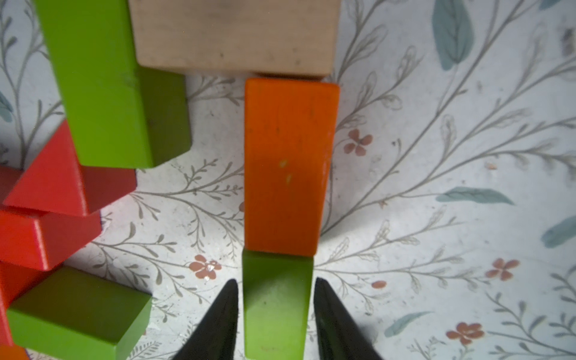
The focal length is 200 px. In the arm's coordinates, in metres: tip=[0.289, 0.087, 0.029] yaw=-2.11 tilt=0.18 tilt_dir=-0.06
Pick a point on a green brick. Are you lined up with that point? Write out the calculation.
Green brick: pixel (276, 305)
Where the gripper would land: (280, 291)
Gap right in the image ≈ -0.001 m
Gap up in the image ≈ 0.000 m
Image right, in the arm's axes = (cos(yaw), sin(yaw)) = (cos(-2.11), sin(-2.11)) = (-0.513, -0.858)
Image up, in the arm's axes = (-sin(yaw), cos(yaw)) = (0.858, -0.513)
Move = gap right × image right + gap up × image up = -0.001 × (-0.513, -0.858) + 0.000 × (0.858, -0.513) = (0.001, 0.001) m
New position = tip + move = (0.289, 0.087) + (0.001, 0.001) = (0.290, 0.088) m
Distance to move = √(0.001² + 0.001²) = 0.001 m
Lined up (within 0.02 m)? 0.001 < 0.02, so yes
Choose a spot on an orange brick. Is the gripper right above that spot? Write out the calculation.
Orange brick: pixel (287, 168)
Where the gripper would land: (280, 291)
Gap right in the image ≈ 0.002 m
Gap up in the image ≈ 0.058 m
Image right, in the arm's axes = (cos(yaw), sin(yaw)) = (cos(-2.11), sin(-2.11)) = (-0.513, -0.858)
Image up, in the arm's axes = (-sin(yaw), cos(yaw)) = (0.858, -0.513)
Move = gap right × image right + gap up × image up = 0.002 × (-0.513, -0.858) + 0.058 × (0.858, -0.513) = (0.049, -0.031) m
New position = tip + move = (0.289, 0.087) + (0.049, -0.031) = (0.338, 0.056) m
Distance to move = √(0.049² + (-0.031)²) = 0.058 m
Lined up (within 0.02 m)? 0.058 ≥ 0.02, so no
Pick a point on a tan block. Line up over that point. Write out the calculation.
Tan block: pixel (237, 33)
Where the gripper would land: (280, 291)
Gap right in the image ≈ -0.012 m
Gap up in the image ≈ 0.096 m
Image right, in the arm's axes = (cos(yaw), sin(yaw)) = (cos(-2.11), sin(-2.11)) = (-0.513, -0.858)
Image up, in the arm's axes = (-sin(yaw), cos(yaw)) = (0.858, -0.513)
Move = gap right × image right + gap up × image up = -0.012 × (-0.513, -0.858) + 0.096 × (0.858, -0.513) = (0.089, -0.039) m
New position = tip + move = (0.289, 0.087) + (0.089, -0.039) = (0.378, 0.048) m
Distance to move = √(0.089² + (-0.039)²) = 0.097 m
Lined up already (within 0.02 m)? 0.097 ≥ 0.02, so no
